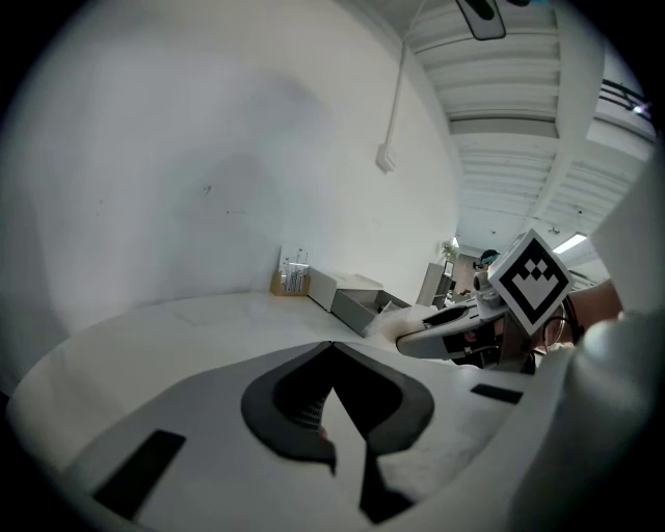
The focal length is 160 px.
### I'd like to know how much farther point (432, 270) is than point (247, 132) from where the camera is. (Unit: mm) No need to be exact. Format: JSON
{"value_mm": 993}

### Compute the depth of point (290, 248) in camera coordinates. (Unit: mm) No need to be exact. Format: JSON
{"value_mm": 423}

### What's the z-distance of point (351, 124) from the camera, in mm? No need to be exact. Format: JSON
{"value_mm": 427}

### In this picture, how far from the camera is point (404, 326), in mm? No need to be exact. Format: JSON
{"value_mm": 178}

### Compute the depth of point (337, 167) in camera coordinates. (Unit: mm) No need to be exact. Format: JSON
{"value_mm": 448}

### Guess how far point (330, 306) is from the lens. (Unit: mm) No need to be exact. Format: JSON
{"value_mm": 385}

